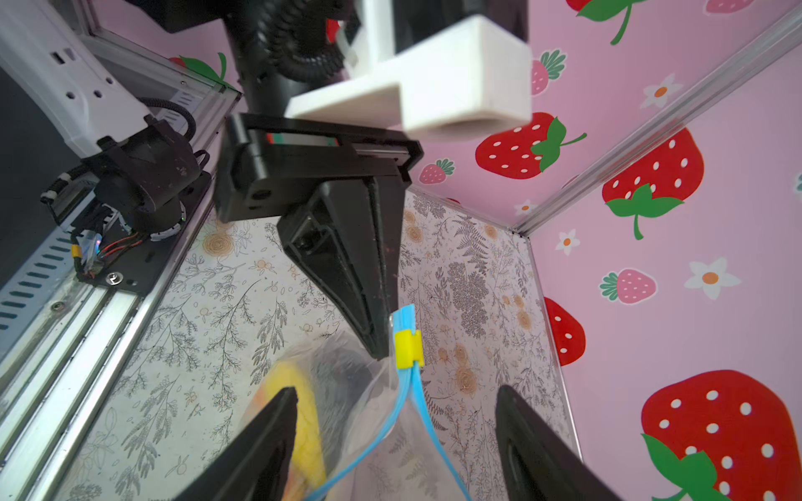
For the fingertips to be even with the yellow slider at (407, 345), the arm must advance 1.1 in.
